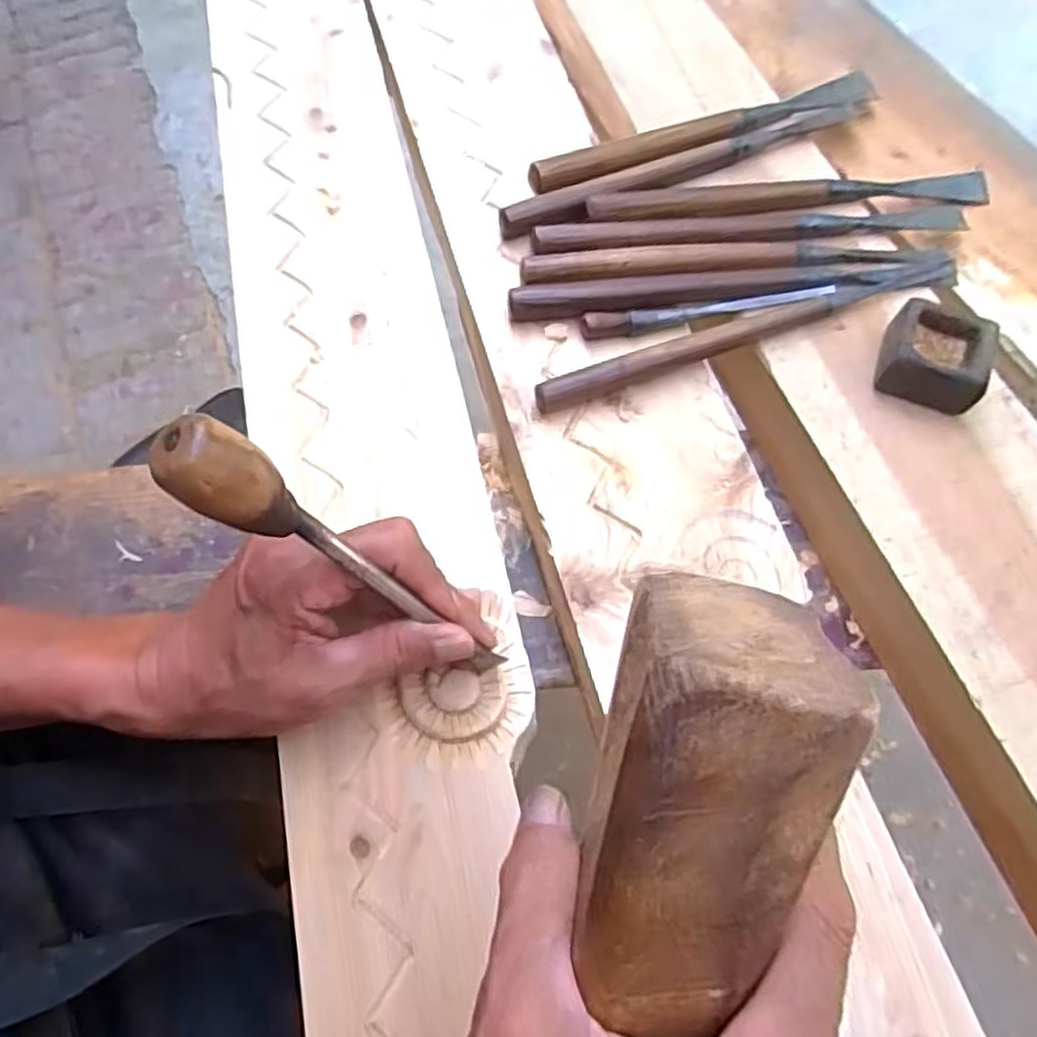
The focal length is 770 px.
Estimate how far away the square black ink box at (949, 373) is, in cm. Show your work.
Edges: (882, 339), (991, 376)
Real size ≈ 6.1 cm
Size in pixels = √((991 - 882)² + (376 - 339)²) = 115 px
Depth = focal length · real size / size in pixels = 770 · 6.1 / 115 = 40.8 cm
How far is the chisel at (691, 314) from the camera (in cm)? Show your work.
Edges: (579, 325), (830, 295)
Real size ≈ 14.4 cm
Size in pixels = √((830 - 579)² + (325 - 295)²) = 253 px
Depth = focal length · real size / size in pixels = 770 · 14.4 / 253 = 43.8 cm
